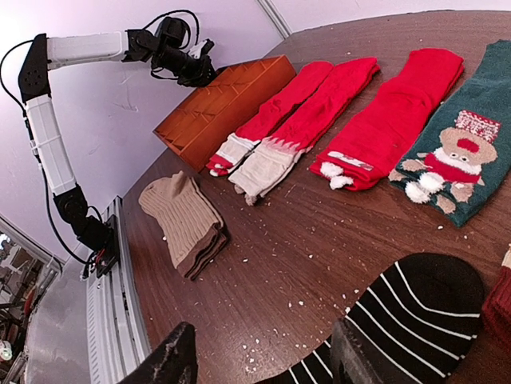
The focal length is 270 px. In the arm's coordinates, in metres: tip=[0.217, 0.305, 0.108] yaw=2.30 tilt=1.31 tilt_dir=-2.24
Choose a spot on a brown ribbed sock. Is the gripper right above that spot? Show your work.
Brown ribbed sock: pixel (190, 223)
Where the gripper would land: (347, 367)
Offset right in the picture ~ -0.173 m
Offset up in the picture ~ 0.209 m
Picture right, in the arm's axes = (cos(yaw), sin(yaw)) = (cos(2.30), sin(2.30)) = (-0.666, 0.746)
Picture up, in the arm's axes = (-sin(yaw), cos(yaw)) = (-0.746, -0.666)
Move = offset right * picture right + offset up * picture up = -0.173 * (-0.666, 0.746) + 0.209 * (-0.746, -0.666) = (-0.041, -0.268) m
Target = tip + move = (0.217, 0.305) + (-0.041, -0.268) = (0.176, 0.037) m
Length of the move = sqrt((-0.041)**2 + (-0.268)**2) = 0.271 m
Lined up (within 0.02 m)? 0.271 >= 0.02, so no
